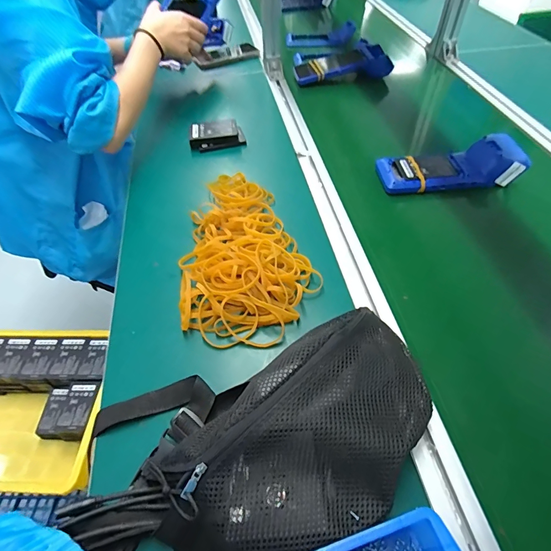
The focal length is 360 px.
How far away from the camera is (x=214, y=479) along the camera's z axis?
0.270 meters

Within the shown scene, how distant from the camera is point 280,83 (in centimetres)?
82.6

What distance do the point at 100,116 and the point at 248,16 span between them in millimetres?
901

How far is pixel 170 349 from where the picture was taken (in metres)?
0.417

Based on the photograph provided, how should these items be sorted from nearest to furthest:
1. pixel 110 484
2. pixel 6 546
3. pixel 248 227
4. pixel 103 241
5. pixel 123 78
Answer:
pixel 6 546
pixel 110 484
pixel 248 227
pixel 123 78
pixel 103 241

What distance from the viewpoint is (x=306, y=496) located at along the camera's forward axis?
272 millimetres

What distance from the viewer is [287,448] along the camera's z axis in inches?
11.29

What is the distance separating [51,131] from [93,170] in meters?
0.141

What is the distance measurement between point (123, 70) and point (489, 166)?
1.941 ft

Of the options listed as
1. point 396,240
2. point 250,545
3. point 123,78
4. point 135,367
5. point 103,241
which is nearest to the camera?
point 250,545

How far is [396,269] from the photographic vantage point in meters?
1.142

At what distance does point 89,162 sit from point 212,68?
438 mm

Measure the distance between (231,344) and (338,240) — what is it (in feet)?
0.729

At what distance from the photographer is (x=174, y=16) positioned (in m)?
0.641

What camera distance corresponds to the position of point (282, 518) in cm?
26.4

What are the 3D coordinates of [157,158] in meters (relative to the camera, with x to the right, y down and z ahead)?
(-0.213, -0.212, 0.642)

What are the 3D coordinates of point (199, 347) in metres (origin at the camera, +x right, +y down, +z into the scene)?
(-0.089, 0.085, 0.415)

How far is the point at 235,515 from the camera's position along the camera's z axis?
0.264 m

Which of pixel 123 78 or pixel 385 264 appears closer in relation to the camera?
pixel 123 78

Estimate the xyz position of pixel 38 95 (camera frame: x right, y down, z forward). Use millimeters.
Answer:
(-320, -243, 479)

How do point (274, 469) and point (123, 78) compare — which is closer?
point (274, 469)

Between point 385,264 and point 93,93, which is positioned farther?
point 385,264

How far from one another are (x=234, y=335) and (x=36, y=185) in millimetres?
539
